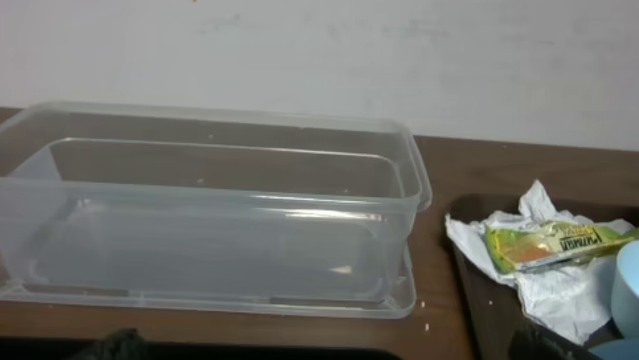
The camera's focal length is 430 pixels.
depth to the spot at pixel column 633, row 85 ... 22.4 in
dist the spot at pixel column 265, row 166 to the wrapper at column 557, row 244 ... 10.5 in
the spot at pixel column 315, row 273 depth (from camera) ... 12.7 in
